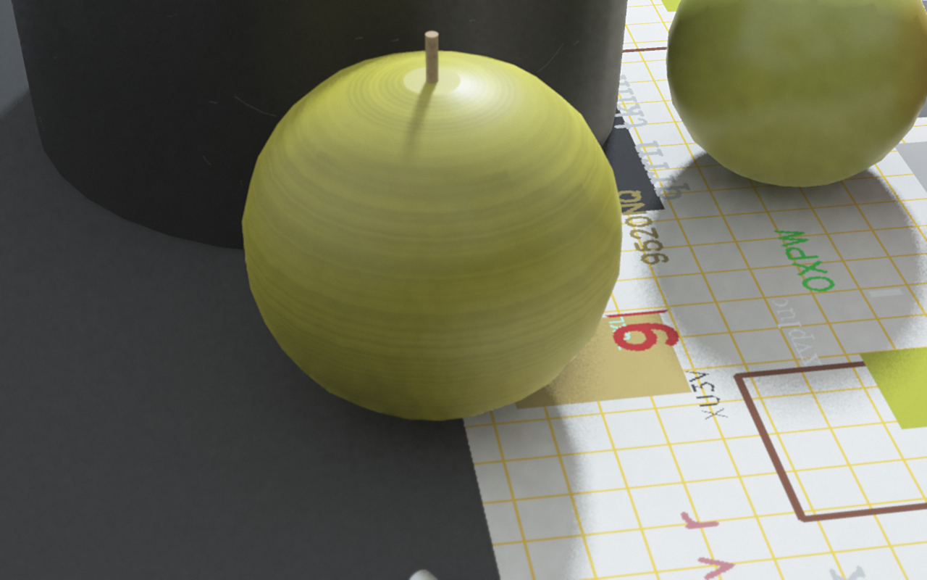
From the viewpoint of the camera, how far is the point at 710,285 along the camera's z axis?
392 mm

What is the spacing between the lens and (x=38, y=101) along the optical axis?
42.6 centimetres

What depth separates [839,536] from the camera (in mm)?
324

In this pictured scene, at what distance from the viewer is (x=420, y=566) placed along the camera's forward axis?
31.7cm

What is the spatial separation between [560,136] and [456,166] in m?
0.025

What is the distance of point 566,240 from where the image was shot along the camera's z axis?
31.4 centimetres

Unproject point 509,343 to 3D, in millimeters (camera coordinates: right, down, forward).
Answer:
(9, 10, 315)

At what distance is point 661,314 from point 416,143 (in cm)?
9.8

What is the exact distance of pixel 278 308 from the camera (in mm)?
324

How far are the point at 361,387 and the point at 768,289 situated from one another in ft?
0.382

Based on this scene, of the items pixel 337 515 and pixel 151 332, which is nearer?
pixel 337 515

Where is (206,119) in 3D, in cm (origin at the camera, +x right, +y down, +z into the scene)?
(-6.0, -4.0, 38.1)

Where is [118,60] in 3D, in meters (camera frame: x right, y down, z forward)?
(-0.081, -0.054, 0.382)

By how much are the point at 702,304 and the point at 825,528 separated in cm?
7.6

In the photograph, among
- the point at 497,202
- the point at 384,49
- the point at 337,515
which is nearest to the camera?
the point at 497,202

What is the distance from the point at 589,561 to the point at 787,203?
0.141 metres

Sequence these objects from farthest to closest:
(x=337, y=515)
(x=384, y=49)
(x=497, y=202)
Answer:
1. (x=384, y=49)
2. (x=337, y=515)
3. (x=497, y=202)

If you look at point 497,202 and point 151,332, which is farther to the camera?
point 151,332

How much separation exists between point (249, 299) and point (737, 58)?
0.131m

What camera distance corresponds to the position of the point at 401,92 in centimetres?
31.9

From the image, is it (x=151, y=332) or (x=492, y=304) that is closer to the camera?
(x=492, y=304)

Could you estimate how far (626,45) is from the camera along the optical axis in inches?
19.32

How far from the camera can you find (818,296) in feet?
1.275
